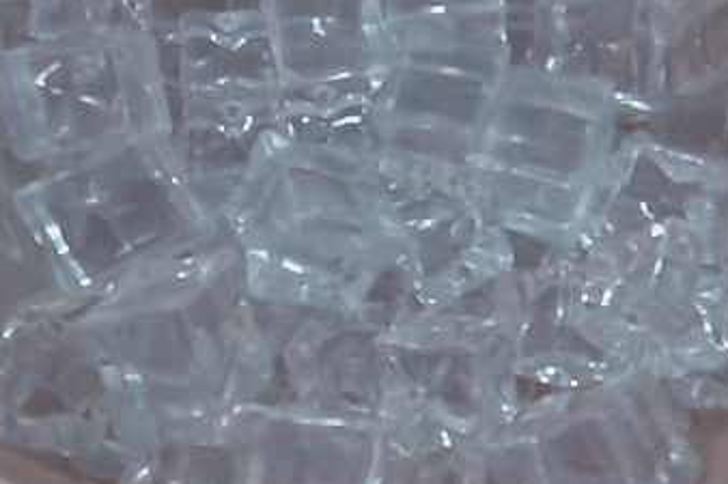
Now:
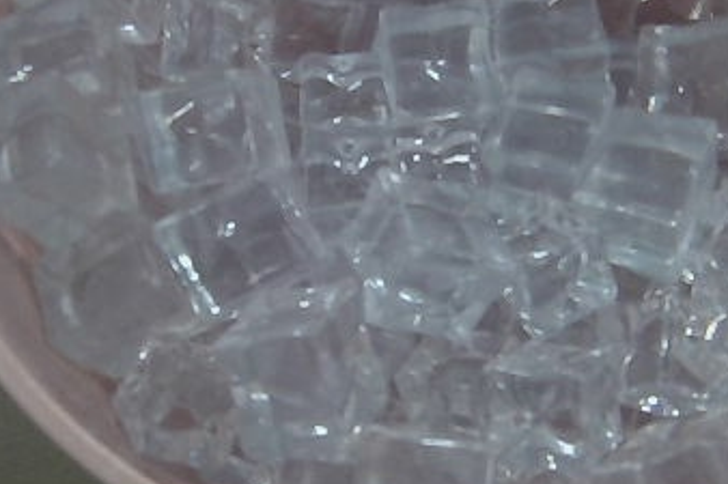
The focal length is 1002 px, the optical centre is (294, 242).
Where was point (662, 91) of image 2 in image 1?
[560, 51]
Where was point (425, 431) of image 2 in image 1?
[314, 409]
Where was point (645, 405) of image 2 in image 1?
[542, 376]
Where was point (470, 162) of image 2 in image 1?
[360, 124]
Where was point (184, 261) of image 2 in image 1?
[52, 232]
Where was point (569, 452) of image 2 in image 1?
[462, 428]
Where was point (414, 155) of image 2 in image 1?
[303, 118]
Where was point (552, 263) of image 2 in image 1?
[445, 229]
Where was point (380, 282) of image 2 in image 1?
[263, 252]
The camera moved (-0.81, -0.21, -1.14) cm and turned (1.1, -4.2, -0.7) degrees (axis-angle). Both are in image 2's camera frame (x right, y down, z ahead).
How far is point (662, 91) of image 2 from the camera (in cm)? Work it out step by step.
Same point in image 1: (560, 51)
Lens distortion: small
With the camera's turn undone = (560, 51) rotated by (-1.1, 4.2, 0.7) degrees = (642, 71)
Disparity in x = 642 - 662 = -20 px
Pixels from centre = 642 - 294 = 348 px
Depth = (focal length * move right - pixels from centre * move ahead) / disparity = (1002 * (-0.81) - 348 * (-1.14)) / (-20) = (-811.62 - (-396.72)) / (-20) = -414.9 / (-20) = 20.7 cm
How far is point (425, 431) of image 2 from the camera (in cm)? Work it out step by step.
Same point in image 1: (314, 409)
Lens distortion: small
With the camera's turn undone = (314, 409) rotated by (-1.1, 4.2, 0.7) degrees = (386, 430)
Disparity in x = 386 - 425 = -39 px
Pixels from centre = 386 - 294 = 92 px
Depth = (focal length * move right - pixels from centre * move ahead) / disparity = (1002 * (-0.81) - 92 * (-1.14)) / (-39) = (-811.62 - (-104.88)) / (-39) = -706.74 / (-39) = 18.1 cm
